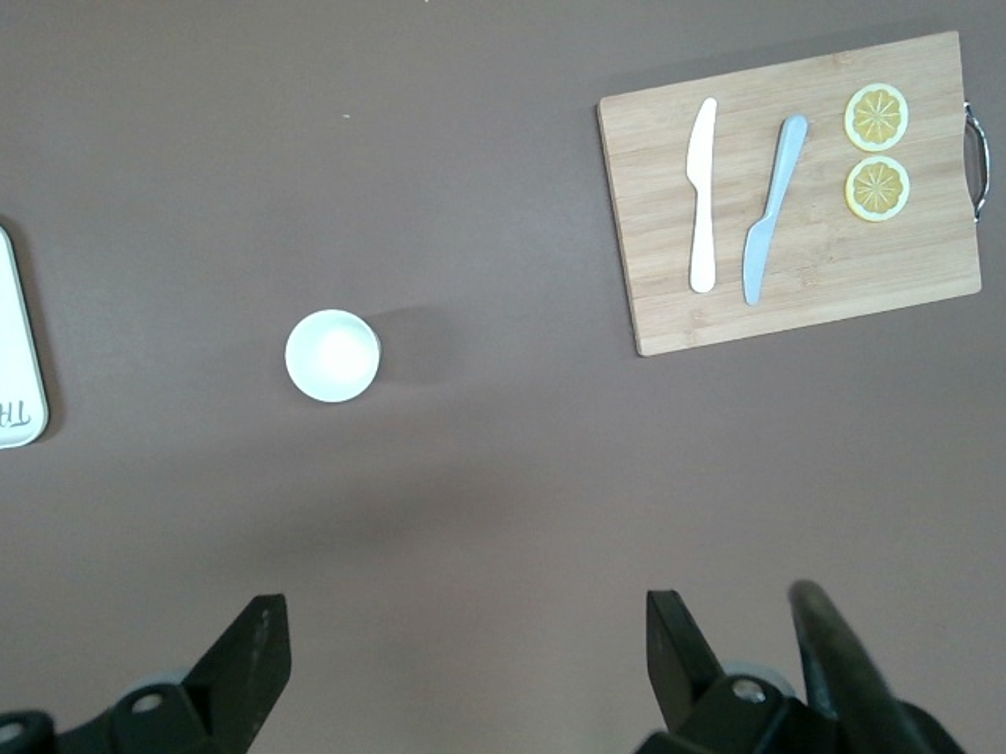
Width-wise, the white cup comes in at 0.08 meters.
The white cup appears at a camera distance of 0.53 meters.
